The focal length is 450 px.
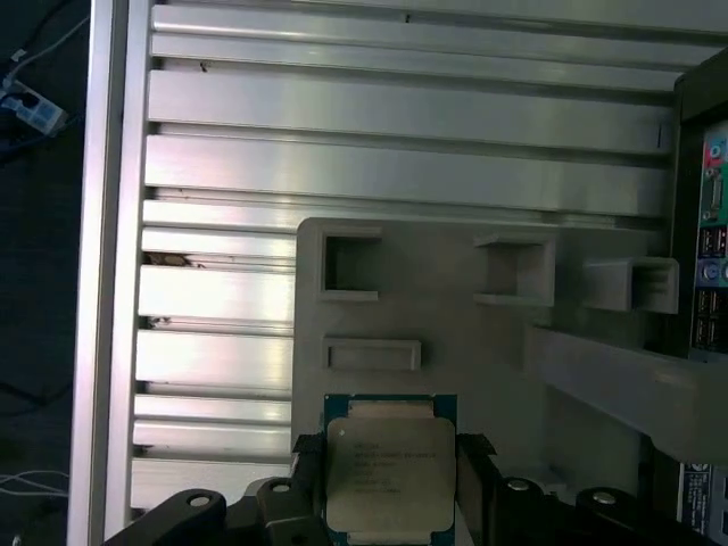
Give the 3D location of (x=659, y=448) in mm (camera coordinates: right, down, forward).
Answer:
(98, 56, 148)

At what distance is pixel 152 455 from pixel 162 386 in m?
0.044

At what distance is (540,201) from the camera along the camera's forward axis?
0.280 m

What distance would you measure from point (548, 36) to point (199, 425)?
1.067 feet

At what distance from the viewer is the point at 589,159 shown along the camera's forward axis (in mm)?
282

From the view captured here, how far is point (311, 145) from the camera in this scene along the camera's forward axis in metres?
0.274

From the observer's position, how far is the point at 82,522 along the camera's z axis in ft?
0.888

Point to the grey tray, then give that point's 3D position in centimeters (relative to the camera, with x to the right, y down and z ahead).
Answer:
(455, 330), at (5.5, 3.1, 27.3)

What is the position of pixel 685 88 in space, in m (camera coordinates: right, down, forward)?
(0.190, -0.112, 0.262)

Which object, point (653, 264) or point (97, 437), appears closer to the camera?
point (653, 264)

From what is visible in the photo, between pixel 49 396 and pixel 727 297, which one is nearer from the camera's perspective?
pixel 727 297

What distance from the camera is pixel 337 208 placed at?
0.908 ft

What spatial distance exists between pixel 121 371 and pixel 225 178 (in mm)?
134

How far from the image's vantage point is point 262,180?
27.4 cm

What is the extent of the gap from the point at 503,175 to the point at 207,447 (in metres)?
0.249

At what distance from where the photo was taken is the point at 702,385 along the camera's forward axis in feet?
0.451

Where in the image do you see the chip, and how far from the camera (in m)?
[390, 477], 0.143 m

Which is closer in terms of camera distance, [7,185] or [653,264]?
[653,264]

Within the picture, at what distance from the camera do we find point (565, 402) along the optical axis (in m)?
0.277
